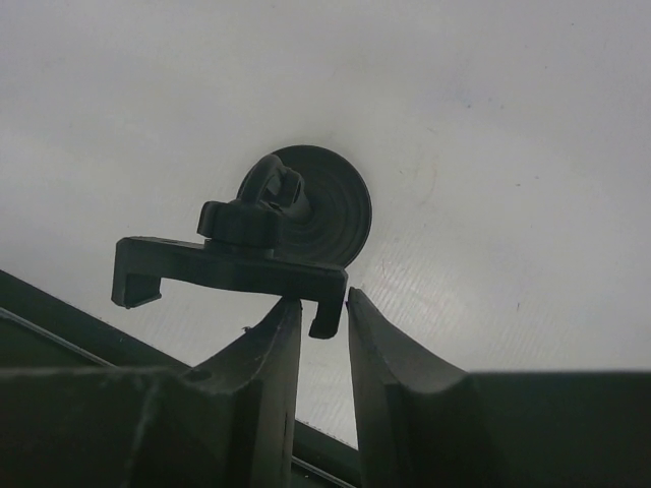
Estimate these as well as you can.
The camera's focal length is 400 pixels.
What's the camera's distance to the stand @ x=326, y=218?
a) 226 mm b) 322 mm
b)
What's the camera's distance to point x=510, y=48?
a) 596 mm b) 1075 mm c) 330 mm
c)
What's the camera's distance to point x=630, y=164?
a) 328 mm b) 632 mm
a)
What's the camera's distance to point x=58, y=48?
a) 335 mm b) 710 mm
a)
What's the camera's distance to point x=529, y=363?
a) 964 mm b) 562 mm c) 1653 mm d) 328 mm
d)
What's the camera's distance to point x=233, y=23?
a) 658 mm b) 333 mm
b)
